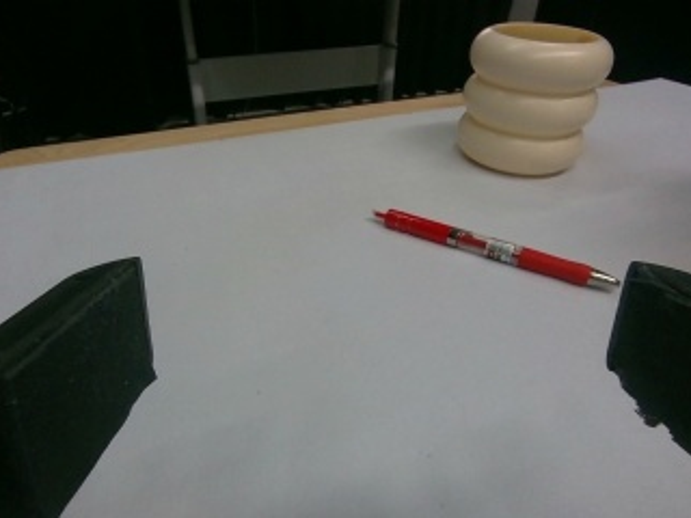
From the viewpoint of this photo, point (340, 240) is 29.9 cm away.
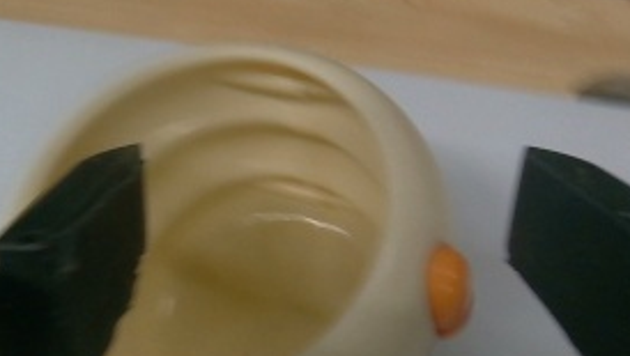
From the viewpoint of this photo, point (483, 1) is 29.0 cm away.
